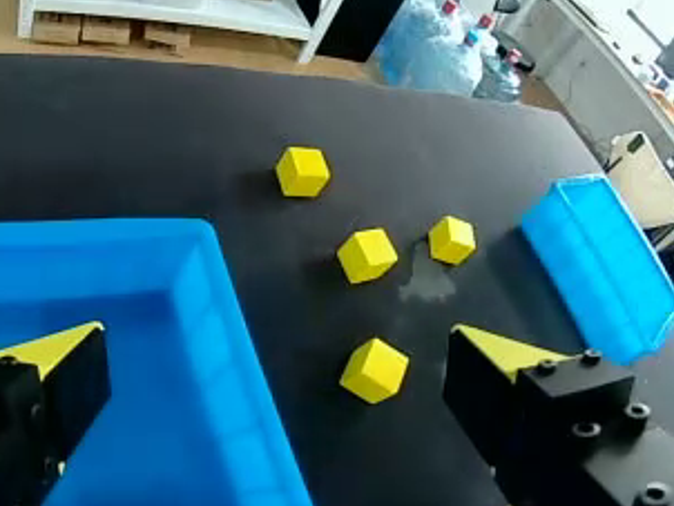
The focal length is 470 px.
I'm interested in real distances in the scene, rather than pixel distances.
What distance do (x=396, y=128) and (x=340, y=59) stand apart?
1.544 meters

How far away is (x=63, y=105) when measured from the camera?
0.315 m

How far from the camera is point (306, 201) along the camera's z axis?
39.3 centimetres

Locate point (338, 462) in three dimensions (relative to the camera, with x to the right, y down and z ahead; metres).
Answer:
(0.004, 0.139, 0.288)

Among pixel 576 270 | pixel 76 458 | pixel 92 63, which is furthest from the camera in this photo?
pixel 576 270

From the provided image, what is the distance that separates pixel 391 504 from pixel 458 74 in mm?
1647

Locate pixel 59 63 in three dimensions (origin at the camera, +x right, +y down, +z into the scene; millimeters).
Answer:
(-241, -158, 332)

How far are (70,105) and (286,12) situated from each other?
5.080 feet

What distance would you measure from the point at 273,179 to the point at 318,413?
19.5 cm

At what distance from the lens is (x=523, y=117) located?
749 mm

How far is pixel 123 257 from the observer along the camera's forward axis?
0.785 ft

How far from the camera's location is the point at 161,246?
0.246 metres

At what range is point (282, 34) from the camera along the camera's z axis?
5.247 feet

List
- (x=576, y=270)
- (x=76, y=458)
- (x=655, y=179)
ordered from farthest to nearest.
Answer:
(x=655, y=179) > (x=576, y=270) > (x=76, y=458)

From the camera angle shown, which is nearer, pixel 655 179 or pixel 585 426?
pixel 585 426

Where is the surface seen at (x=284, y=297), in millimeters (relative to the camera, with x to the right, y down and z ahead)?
(-37, 32, 334)

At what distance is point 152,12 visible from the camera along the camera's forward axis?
1.298 metres

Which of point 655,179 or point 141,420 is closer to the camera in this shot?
point 141,420

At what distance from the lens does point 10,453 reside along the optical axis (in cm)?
6.4

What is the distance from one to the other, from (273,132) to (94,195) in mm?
180

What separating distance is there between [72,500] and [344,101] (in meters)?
0.453

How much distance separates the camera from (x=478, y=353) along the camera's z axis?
11.1 centimetres

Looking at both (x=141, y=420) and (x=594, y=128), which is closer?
(x=141, y=420)
